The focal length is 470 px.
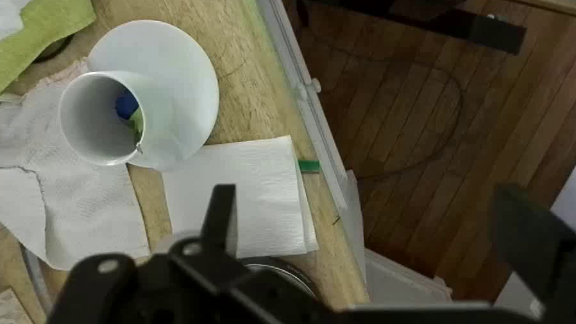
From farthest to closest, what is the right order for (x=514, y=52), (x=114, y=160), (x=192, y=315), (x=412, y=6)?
(x=514, y=52)
(x=412, y=6)
(x=114, y=160)
(x=192, y=315)

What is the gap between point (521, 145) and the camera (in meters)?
1.449

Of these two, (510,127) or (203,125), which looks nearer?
(203,125)

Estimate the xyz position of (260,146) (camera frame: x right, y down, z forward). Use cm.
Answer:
(-3.2, -1.8, 54.9)

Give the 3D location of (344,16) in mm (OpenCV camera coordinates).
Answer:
(173, -451, 1446)

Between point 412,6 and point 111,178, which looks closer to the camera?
point 111,178

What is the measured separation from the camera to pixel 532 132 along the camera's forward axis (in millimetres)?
1437

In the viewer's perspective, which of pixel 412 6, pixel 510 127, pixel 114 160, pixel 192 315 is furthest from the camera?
pixel 510 127

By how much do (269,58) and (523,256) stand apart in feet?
1.413

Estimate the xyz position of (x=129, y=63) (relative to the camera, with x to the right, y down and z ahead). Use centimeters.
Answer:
(-18.6, -11.6, 54.3)

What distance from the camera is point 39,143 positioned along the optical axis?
550mm

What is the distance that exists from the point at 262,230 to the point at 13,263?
13.79 inches

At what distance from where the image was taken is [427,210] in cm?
154.2

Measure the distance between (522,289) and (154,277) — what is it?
5.106 ft

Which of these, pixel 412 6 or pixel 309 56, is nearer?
pixel 412 6

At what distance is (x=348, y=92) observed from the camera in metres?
1.497

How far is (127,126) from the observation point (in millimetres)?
526

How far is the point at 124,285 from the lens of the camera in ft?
0.335

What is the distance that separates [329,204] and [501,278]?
1.212 m

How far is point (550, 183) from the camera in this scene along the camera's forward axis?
1459 millimetres

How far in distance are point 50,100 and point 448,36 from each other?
1185 millimetres

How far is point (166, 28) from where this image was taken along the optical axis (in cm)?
52.5

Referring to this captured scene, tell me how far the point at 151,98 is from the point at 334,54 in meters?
1.080
